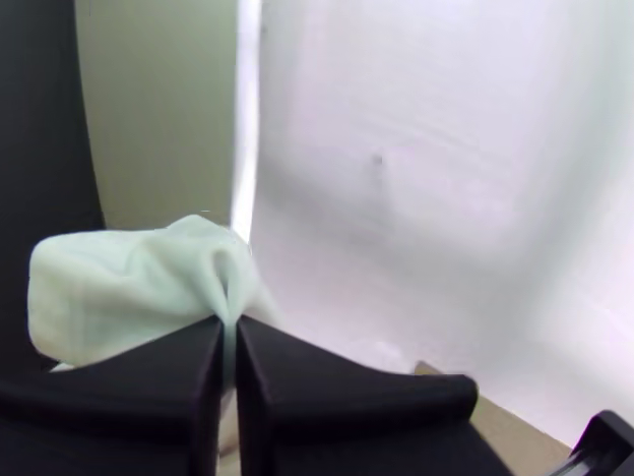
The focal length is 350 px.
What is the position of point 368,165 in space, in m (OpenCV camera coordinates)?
(0.076, -0.103, 0.496)

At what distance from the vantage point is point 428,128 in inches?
16.91

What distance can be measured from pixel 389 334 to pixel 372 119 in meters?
0.37

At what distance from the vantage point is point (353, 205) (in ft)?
1.77

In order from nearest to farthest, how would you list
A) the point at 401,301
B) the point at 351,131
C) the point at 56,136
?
the point at 351,131
the point at 401,301
the point at 56,136

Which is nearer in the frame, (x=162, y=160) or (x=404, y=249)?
(x=404, y=249)

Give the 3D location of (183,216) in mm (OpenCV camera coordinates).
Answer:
(-300, -50, 750)

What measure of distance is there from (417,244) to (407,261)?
1.39 inches

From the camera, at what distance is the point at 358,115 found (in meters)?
0.47

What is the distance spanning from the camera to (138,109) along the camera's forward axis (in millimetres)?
654

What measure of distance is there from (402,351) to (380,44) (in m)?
0.51

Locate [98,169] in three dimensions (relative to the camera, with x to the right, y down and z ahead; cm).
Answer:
(-62.6, -20.4, 86.0)

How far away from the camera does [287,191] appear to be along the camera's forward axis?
1.940ft

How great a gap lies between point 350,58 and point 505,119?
218 millimetres

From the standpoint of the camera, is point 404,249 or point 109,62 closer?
point 404,249

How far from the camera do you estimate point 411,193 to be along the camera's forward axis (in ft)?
1.59

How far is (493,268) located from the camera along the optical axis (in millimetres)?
469

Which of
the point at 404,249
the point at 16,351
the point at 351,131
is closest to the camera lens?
the point at 351,131

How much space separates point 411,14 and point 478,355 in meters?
0.52

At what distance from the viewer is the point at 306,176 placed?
557 millimetres

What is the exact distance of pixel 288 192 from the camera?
23.21 inches

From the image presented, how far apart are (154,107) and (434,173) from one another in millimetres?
547

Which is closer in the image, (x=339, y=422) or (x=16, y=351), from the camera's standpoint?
(x=339, y=422)
